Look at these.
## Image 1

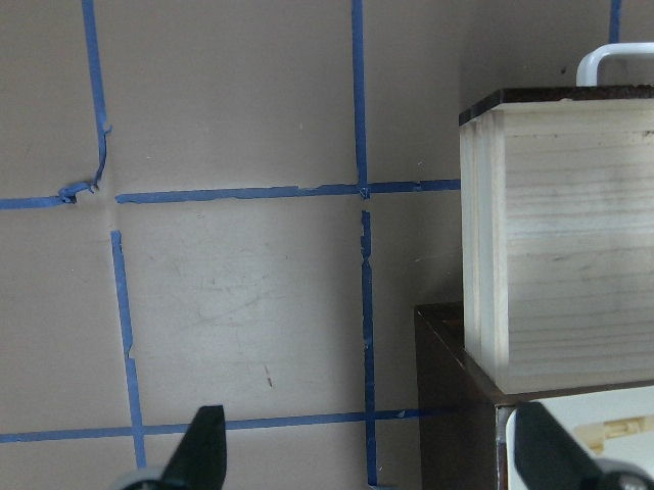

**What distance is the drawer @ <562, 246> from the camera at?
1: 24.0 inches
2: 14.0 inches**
2

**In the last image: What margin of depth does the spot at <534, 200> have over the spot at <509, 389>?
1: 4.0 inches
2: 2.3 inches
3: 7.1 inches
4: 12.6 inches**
2

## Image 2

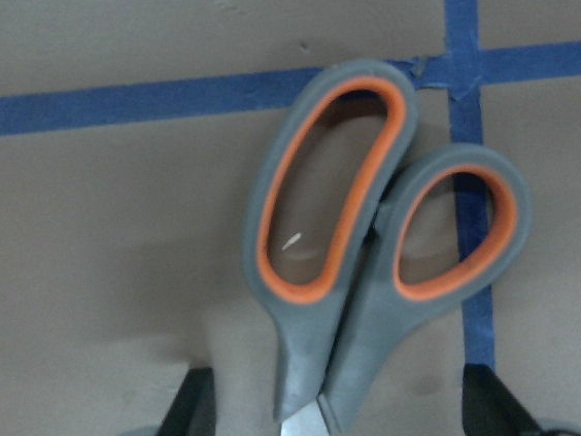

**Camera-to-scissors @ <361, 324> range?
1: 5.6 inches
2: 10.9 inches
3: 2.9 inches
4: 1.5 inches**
1

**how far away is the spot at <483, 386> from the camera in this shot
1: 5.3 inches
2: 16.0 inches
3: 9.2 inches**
1

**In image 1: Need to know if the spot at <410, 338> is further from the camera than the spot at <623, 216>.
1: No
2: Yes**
2

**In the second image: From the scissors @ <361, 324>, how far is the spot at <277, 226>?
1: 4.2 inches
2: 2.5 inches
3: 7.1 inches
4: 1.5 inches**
4

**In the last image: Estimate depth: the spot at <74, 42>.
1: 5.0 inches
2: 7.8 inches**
1

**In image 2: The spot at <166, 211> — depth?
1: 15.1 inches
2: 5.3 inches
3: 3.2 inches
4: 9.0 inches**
2

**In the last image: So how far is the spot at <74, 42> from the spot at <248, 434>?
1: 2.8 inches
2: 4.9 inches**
2

